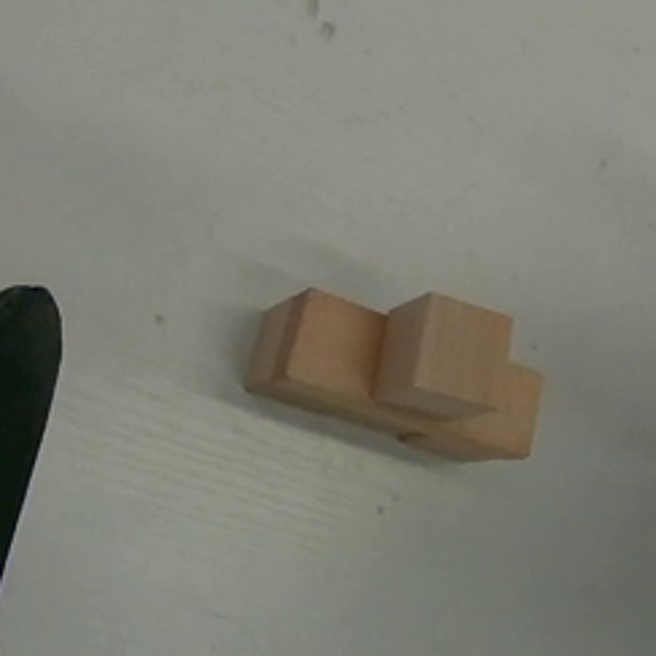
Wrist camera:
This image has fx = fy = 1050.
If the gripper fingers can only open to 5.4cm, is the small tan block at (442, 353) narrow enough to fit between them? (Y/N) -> Y.
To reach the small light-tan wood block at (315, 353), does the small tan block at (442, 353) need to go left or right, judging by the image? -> left
